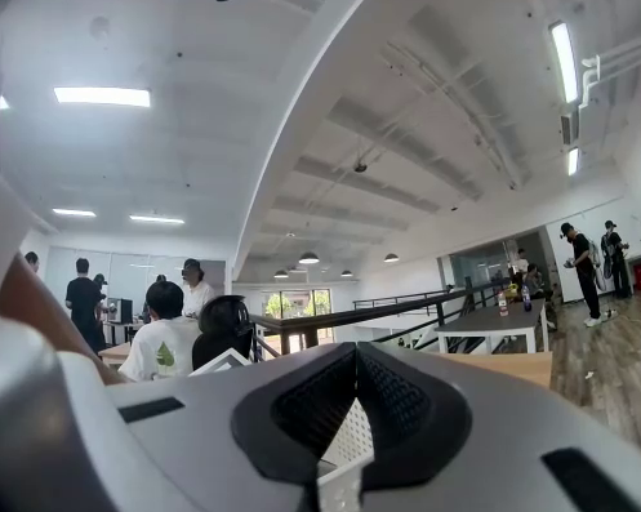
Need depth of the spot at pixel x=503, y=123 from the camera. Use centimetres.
Close to 195.6 centimetres.
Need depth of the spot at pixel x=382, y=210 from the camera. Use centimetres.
Close to 578.5 centimetres.
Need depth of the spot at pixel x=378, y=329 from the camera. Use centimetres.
Close to 731.9 centimetres.
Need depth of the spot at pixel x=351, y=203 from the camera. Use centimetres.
Close to 526.8 centimetres.
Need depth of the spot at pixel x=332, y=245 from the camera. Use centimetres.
Close to 761.8 centimetres.
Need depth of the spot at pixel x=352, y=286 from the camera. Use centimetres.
Close to 726.7 centimetres.
